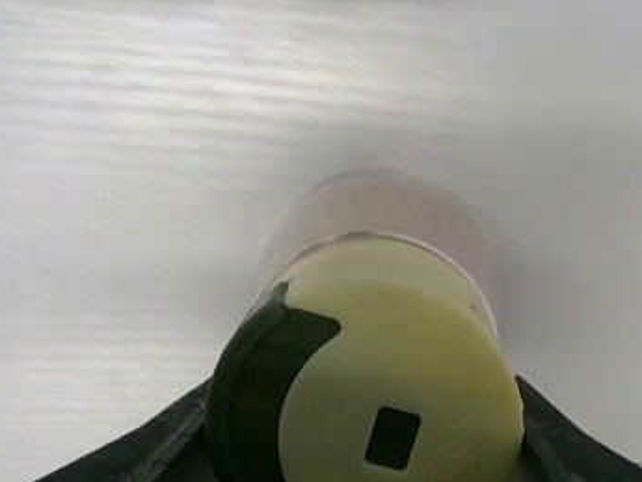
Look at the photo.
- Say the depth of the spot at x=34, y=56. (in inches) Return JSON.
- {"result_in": 8}
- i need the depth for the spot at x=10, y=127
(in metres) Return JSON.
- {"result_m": 0.20}
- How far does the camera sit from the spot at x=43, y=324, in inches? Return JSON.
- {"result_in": 8}
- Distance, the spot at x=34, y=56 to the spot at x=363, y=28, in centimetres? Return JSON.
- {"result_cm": 9}
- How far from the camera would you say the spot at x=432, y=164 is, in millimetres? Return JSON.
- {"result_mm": 203}
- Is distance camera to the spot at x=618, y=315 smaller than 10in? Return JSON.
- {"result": true}
